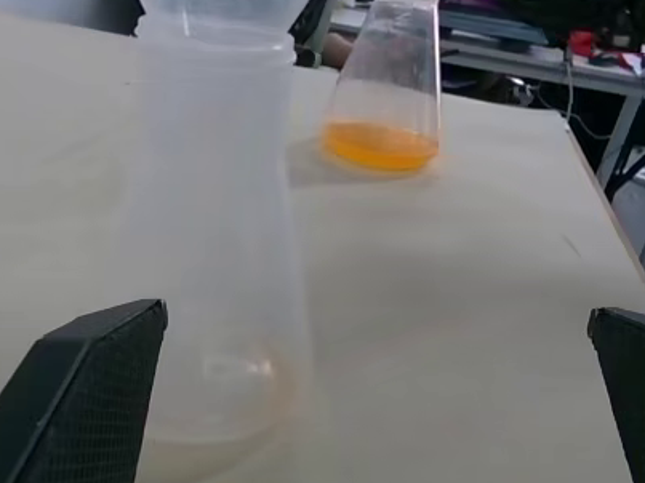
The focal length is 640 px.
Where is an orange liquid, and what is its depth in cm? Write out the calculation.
Location: (372, 146)
Opposite edges: (322, 135), (430, 158)
Size in the image = sqrt((430 - 322)**2 + (158 - 135)**2) = 110 px
Actual size ~ 8.3 cm
Depth = focal length * actual size / size in the image = 640 * 8.3 / 110 = 48.3 cm
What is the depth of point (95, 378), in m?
0.07
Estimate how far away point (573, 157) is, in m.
0.57
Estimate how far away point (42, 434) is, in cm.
6.1
